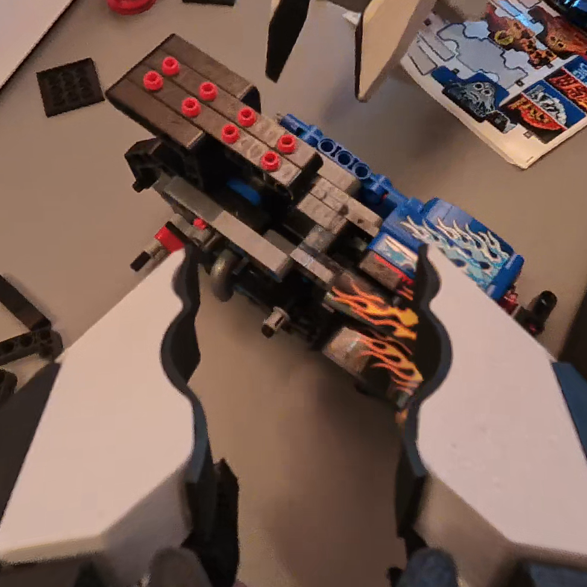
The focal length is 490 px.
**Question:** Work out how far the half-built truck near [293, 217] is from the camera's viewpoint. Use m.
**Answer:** It's 0.164 m away.

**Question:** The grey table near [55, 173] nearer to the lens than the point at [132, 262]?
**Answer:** no

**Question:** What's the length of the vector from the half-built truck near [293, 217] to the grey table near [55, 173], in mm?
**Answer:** It comes to 159 mm.

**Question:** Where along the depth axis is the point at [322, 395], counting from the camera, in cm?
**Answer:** 20.5 cm or so.

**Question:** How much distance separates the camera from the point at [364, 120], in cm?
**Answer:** Close to 26.0 cm.

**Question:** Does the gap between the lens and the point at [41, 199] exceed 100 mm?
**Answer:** yes

